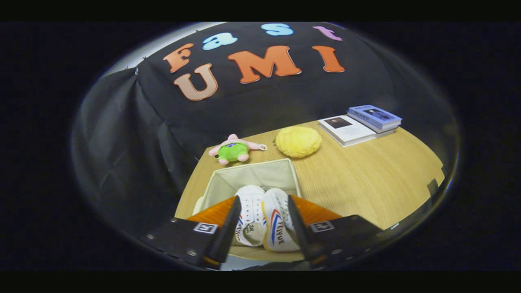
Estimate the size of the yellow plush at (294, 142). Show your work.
True span ~ 17.0 cm
Endpoints: (274, 142), (321, 142)
Apparent span = 321 - 274 = 47 px
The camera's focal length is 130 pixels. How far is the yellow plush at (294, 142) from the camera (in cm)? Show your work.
Distance from the camera = focal length * true span / apparent span = 130 * 17.0 / 47 = 47.0 cm
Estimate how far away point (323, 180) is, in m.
0.346
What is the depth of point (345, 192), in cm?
28.3
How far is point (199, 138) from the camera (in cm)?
93.8
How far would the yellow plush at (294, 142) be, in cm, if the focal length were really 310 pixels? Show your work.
Distance from the camera = focal length * true span / apparent span = 310 * 17.0 / 47 = 112.1 cm
